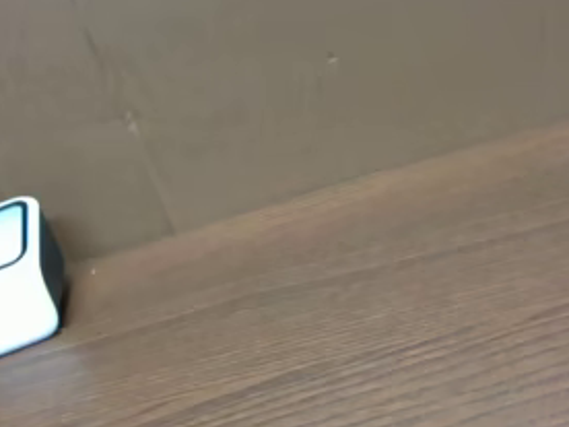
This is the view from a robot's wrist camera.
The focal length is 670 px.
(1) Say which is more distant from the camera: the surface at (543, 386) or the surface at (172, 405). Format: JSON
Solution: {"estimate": "surface at (172, 405)"}
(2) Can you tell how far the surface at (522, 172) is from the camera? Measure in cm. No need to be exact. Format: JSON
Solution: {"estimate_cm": 55}
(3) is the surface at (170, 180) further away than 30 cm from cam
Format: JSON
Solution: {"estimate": true}
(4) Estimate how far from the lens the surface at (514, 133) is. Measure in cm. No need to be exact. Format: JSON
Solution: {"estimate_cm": 61}
